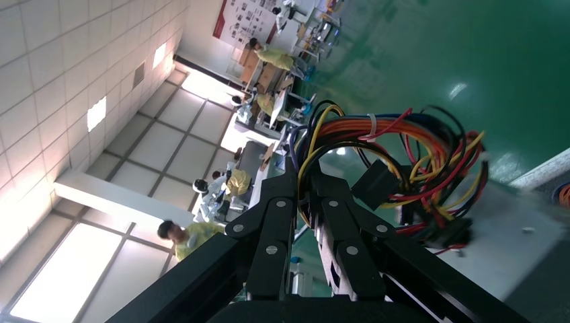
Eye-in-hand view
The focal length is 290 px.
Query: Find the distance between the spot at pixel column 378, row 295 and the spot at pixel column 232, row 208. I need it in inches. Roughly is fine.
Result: 174 in
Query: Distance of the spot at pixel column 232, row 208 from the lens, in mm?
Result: 4366 mm
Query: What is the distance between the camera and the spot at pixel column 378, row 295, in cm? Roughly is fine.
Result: 8 cm
